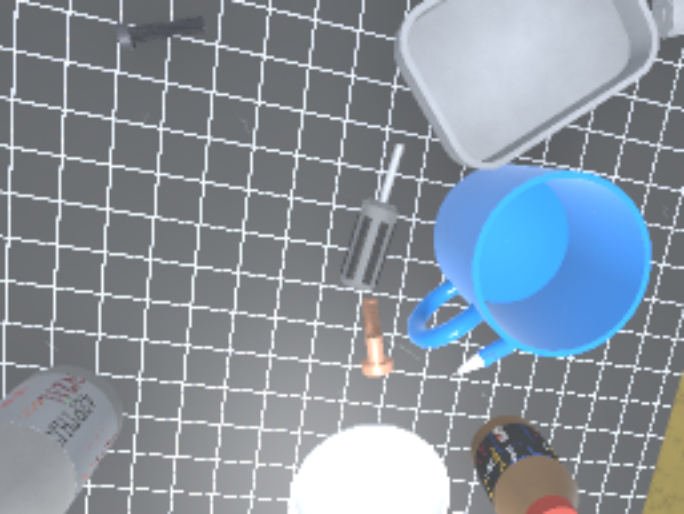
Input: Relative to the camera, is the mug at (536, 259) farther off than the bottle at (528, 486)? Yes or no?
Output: yes
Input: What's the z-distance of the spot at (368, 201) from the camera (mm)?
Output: 391 mm
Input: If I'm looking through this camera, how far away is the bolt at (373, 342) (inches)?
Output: 15.9 in
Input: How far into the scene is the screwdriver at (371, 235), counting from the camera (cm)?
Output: 38.8 cm
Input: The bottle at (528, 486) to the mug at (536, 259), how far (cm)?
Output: 13.9 cm
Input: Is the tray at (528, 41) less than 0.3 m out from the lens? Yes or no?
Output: no
